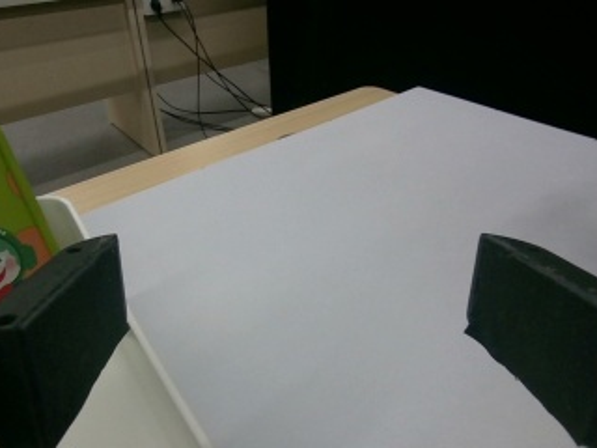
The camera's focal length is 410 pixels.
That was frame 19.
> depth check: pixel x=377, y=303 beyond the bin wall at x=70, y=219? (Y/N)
Y
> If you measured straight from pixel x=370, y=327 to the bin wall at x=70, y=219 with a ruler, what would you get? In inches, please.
8.0 inches
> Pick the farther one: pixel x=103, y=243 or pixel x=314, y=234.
Pixel x=314, y=234
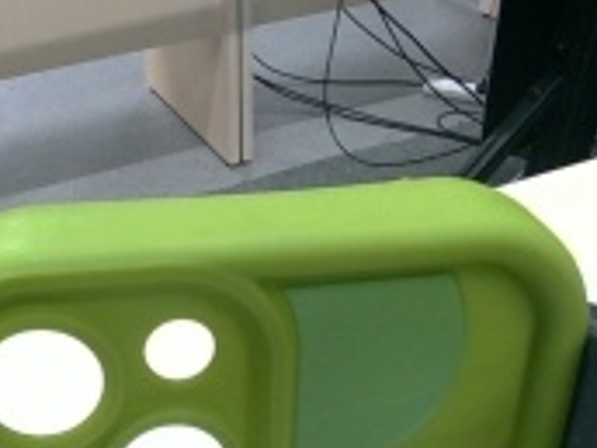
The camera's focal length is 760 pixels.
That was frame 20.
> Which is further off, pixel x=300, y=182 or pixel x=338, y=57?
Pixel x=338, y=57
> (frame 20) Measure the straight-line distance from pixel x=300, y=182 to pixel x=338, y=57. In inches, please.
25.6 inches
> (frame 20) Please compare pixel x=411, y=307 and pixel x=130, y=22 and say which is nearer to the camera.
Pixel x=411, y=307
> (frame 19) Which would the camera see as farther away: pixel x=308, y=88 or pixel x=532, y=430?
Pixel x=308, y=88
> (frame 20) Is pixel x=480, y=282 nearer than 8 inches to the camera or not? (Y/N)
Y
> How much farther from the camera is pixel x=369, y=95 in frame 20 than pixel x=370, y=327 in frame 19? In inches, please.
71.4 inches
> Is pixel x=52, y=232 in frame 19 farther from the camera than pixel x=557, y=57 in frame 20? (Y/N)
N
